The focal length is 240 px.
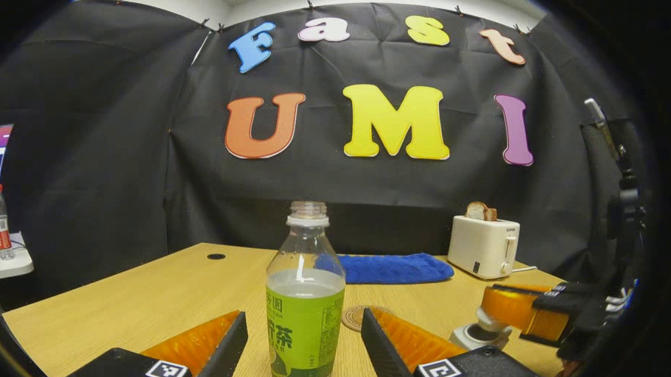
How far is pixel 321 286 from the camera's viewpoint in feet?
0.424

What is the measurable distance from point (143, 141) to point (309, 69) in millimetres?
683

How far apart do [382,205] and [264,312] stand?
1.560ft

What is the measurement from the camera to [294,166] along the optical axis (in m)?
0.708

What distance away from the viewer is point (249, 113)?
0.764 meters

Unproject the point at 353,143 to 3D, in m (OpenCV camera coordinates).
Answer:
(0.058, -0.154, 0.703)

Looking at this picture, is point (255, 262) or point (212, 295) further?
point (255, 262)

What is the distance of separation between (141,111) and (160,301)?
79.3 centimetres

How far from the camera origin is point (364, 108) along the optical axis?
0.714 metres

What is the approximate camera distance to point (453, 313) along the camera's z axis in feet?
0.936

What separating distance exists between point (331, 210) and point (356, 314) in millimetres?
408

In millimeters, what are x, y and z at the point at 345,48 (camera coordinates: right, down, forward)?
(62, -616, 763)

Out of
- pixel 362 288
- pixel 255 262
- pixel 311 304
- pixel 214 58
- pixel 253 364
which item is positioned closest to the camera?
pixel 311 304

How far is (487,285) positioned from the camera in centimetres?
39.8

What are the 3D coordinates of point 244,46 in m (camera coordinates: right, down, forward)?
(-0.378, -0.771, 0.850)

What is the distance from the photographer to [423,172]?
0.675 meters

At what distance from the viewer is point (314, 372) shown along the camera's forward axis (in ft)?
0.400

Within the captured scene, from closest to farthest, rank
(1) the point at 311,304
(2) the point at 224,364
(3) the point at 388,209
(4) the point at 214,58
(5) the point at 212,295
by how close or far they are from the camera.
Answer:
(2) the point at 224,364 → (1) the point at 311,304 → (5) the point at 212,295 → (3) the point at 388,209 → (4) the point at 214,58

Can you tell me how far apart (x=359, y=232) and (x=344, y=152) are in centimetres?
27.4

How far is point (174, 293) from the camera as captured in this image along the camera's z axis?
0.297 metres

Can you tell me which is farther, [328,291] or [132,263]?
[132,263]

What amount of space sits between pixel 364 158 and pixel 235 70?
690 millimetres
